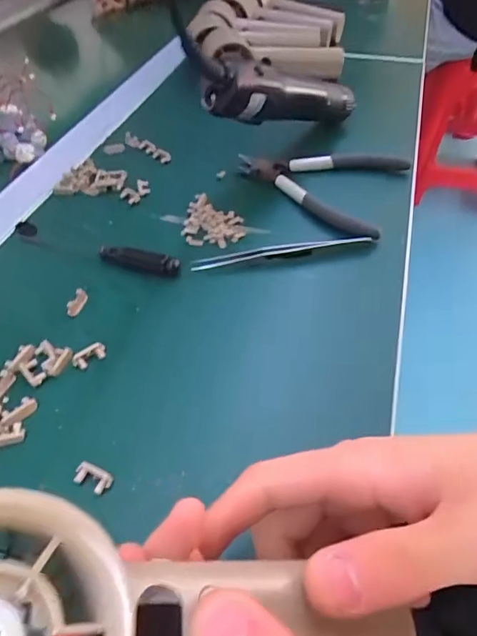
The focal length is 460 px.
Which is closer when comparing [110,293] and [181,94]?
[110,293]

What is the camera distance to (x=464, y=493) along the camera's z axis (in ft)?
0.50

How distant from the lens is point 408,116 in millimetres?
732

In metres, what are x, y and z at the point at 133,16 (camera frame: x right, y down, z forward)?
(-0.172, -0.497, 0.753)

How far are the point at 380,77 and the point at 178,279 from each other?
48.2 centimetres

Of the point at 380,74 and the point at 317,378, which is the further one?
the point at 380,74

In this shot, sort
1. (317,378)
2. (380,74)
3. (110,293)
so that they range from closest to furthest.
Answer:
1. (110,293)
2. (317,378)
3. (380,74)

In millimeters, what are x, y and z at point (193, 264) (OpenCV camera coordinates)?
(-33, -39, 327)

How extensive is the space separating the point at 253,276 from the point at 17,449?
0.19 meters

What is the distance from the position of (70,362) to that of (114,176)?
0.638ft

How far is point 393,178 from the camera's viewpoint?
1.332 ft

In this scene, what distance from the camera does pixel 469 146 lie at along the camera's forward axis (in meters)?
1.86

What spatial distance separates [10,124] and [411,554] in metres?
0.48

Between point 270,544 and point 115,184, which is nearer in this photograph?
point 270,544

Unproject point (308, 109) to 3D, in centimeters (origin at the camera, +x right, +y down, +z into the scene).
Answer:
(6.2, -18.5, 40.6)

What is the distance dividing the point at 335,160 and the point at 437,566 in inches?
13.30

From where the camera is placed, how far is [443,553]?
140 millimetres

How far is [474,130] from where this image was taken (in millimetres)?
1835

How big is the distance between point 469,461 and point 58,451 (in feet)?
0.65

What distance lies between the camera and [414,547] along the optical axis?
14.0 cm

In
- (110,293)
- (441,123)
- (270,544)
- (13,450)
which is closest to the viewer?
(270,544)

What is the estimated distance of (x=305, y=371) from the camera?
1.328ft

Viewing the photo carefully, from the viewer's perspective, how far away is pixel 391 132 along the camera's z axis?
776 mm
